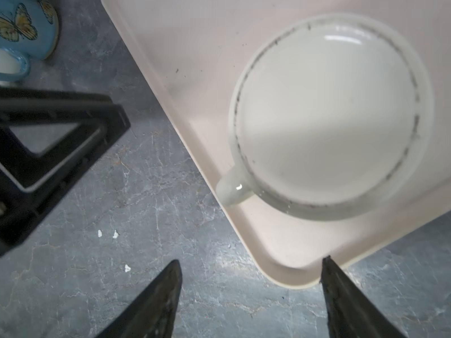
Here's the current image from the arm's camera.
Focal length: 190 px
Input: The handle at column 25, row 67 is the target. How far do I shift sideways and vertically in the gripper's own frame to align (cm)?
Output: left 31.9 centimetres; up 8.1 centimetres
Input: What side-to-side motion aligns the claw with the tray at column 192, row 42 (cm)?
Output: left 5.9 centimetres
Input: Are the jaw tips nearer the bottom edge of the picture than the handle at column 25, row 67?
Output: yes
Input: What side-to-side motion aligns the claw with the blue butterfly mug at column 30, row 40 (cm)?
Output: left 30.0 centimetres
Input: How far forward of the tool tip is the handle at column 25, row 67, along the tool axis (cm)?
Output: 23.2 centimetres
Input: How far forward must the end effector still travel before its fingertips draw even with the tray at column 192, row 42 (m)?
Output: 0.162 metres
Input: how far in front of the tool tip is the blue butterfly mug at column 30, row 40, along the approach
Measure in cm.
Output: 23.8 centimetres
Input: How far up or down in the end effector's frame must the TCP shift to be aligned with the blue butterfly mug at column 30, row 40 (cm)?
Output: up 11.3 centimetres
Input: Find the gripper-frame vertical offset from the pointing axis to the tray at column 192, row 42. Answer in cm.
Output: up 10.4 centimetres
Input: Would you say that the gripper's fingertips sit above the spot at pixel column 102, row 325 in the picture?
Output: yes
